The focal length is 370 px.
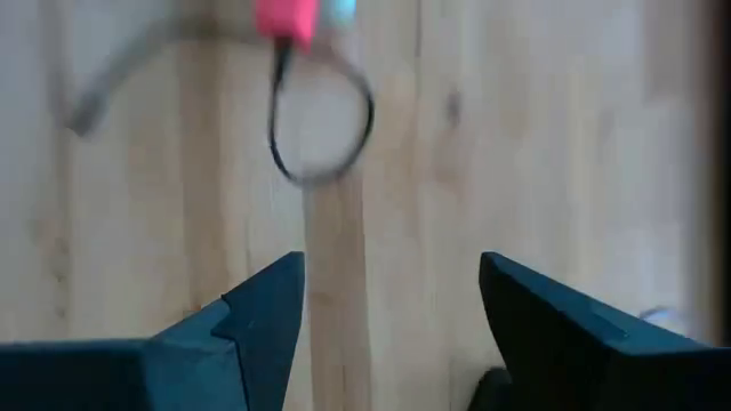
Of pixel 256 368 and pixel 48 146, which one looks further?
pixel 48 146

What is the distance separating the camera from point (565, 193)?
28.5cm

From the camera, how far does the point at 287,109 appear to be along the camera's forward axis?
0.272 metres

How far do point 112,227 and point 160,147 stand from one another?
67 mm

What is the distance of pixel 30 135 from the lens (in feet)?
0.857

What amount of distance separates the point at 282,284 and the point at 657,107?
0.334 metres

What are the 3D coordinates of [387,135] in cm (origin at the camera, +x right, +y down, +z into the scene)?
(1.6, -5.3, 27.6)

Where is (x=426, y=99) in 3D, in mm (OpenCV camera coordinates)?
(45, -80, 278)

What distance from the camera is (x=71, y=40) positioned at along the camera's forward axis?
0.861 ft

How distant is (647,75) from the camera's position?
287 millimetres

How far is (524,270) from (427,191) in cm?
19.0

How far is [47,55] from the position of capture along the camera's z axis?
26.2cm

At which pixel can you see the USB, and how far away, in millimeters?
[286, 17], 214 millimeters

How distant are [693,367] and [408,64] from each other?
0.868 feet

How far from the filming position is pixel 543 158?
0.930ft

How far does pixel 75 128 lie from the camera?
0.263m

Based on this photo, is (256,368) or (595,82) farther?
(595,82)
